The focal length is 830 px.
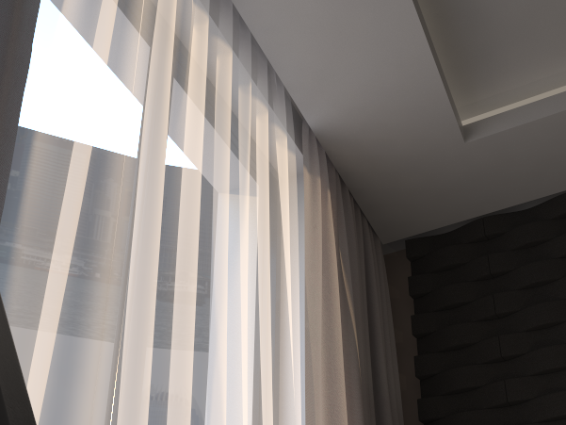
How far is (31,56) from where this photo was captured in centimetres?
169

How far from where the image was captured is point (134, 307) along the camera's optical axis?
180 centimetres

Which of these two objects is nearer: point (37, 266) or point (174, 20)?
point (37, 266)

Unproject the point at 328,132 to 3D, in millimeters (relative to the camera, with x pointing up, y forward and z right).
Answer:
(313, 3263, 180)

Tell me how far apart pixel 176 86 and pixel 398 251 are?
6.61ft

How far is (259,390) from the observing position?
2360mm

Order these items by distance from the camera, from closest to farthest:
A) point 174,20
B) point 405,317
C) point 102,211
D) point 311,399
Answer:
point 102,211
point 174,20
point 311,399
point 405,317

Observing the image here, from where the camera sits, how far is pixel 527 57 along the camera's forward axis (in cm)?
314

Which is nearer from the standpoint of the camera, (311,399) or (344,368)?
(311,399)

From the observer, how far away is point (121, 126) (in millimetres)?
1925

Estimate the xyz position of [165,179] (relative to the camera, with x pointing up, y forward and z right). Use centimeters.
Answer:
(8, 213, -29)

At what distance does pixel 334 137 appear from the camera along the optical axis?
129 inches

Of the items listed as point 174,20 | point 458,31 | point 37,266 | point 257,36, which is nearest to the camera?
point 37,266

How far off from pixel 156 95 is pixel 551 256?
2067 millimetres

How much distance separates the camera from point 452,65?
319 centimetres

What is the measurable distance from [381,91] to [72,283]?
167cm

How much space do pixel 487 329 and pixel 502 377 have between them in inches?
9.1

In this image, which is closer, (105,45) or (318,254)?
(105,45)

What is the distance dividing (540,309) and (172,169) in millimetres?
1888

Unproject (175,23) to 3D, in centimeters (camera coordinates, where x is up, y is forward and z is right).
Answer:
(52, 239, -29)

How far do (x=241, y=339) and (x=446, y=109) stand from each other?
134cm

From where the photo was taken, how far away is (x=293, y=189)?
3022mm

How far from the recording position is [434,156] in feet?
11.1
